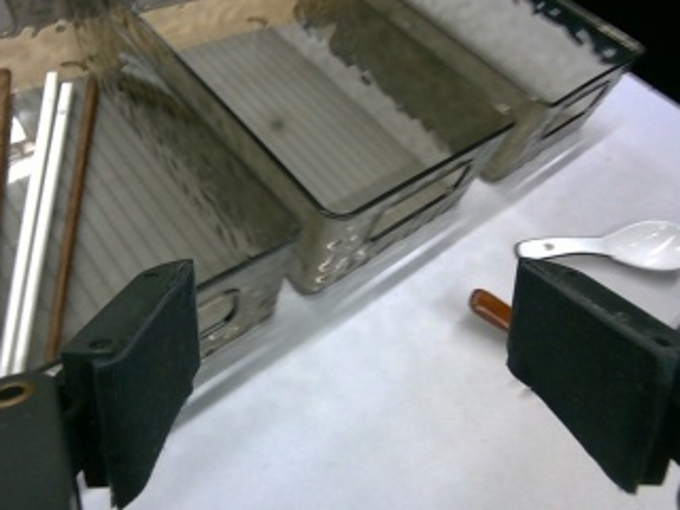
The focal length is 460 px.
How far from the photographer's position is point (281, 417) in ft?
0.75

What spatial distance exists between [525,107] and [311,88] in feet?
0.55

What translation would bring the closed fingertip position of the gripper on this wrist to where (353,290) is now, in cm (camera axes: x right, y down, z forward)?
(0.4, 1.4, 16.7)

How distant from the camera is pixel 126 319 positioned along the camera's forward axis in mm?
73

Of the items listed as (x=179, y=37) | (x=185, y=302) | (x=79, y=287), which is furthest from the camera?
(x=179, y=37)

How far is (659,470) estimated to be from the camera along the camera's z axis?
0.07 metres

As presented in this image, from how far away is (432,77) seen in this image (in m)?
0.32

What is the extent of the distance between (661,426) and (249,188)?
188 mm

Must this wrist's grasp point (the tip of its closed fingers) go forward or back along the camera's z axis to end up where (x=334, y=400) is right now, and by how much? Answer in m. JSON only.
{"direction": "forward", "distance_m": 0.127}

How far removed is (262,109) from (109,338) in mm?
310

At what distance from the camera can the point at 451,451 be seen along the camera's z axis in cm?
24.0

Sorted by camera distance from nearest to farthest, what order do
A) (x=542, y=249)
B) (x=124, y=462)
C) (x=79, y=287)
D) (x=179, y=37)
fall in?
(x=124, y=462) → (x=79, y=287) → (x=542, y=249) → (x=179, y=37)

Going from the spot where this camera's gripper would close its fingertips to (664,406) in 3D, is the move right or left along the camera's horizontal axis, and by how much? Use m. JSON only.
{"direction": "right", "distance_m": 0.043}

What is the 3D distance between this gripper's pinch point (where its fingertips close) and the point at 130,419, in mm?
61

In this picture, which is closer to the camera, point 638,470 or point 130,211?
point 638,470

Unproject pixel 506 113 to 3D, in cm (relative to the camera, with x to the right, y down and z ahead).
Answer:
(10.2, -8.7, 28.8)

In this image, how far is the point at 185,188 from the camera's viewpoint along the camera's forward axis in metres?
0.29

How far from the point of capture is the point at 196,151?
9.92 inches

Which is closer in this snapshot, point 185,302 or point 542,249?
point 185,302

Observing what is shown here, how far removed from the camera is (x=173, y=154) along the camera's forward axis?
27.9cm

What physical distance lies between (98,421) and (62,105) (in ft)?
1.00

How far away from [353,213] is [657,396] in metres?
0.16

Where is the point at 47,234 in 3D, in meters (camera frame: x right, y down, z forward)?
(-0.163, -0.011, 0.248)

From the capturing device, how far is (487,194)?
1.170 ft

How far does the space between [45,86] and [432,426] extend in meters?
0.33

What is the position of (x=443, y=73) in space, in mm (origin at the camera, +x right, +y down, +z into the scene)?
(68, -121, 309)
